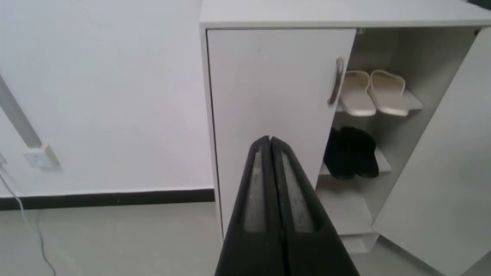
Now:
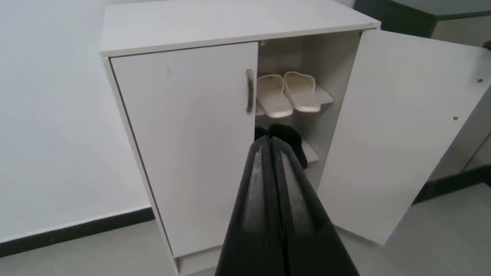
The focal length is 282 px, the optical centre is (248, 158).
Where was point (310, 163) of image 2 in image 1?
[381, 173]
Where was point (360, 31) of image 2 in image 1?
[478, 28]
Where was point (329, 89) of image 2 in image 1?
[419, 94]
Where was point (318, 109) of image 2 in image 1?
[405, 114]
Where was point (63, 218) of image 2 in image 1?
[131, 184]
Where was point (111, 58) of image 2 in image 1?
[208, 30]
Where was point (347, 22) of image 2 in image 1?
[465, 16]
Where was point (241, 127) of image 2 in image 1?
[319, 120]
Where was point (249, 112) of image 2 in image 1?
[330, 104]
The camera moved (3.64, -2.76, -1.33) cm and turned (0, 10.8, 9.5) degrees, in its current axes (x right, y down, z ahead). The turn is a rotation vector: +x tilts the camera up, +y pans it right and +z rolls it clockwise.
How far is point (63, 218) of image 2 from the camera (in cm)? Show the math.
Same point in image 1: (131, 184)
Lens distortion: small
Without the rotation = (131, 184) rotated by (0, -10.8, -9.5) degrees = (70, 212)
Disparity in x = 70 − 63 = 7 px, too small to triangulate
Depth ≈ 101.8 cm
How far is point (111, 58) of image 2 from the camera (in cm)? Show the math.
Same point in image 1: (208, 30)
Lens distortion: small
Without the rotation = (208, 30) rotated by (0, -10.8, -9.5) degrees = (130, 36)
Disparity in y = 36 − 58 = -22 px
Pixels from centre = 36 − 158 = -122 px
Depth = (focal length × move down − pixels from centre × move ahead) / disparity = (282 × (-2.76) − (-122) × (-1.33)) / (-22) = (-778.32 − 162.26) / (-22) = -940.58 / (-22) = 42.8 cm
